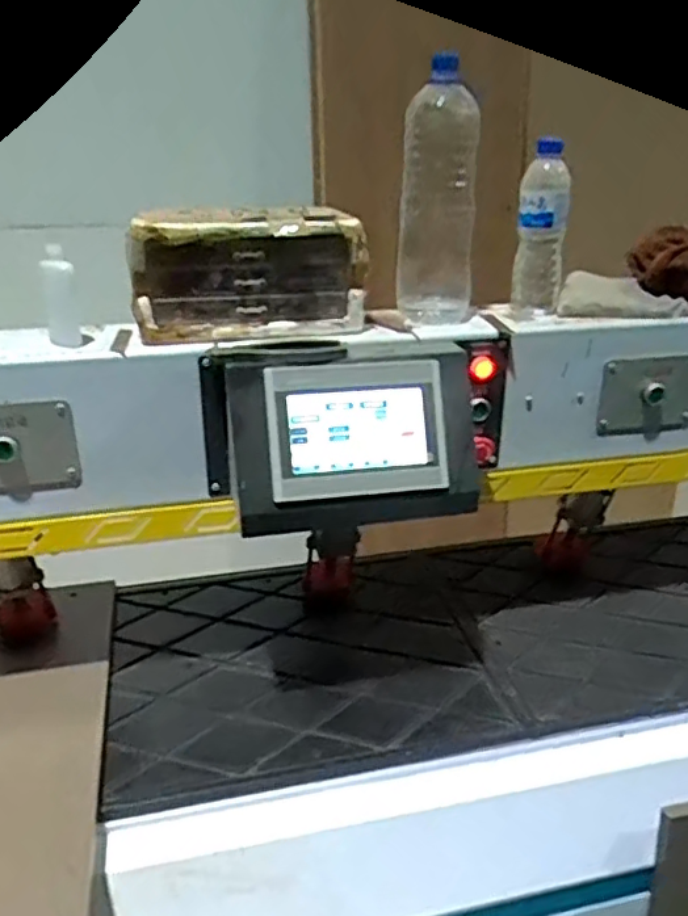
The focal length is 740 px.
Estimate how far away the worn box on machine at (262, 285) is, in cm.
87.4
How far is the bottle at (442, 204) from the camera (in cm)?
88.5
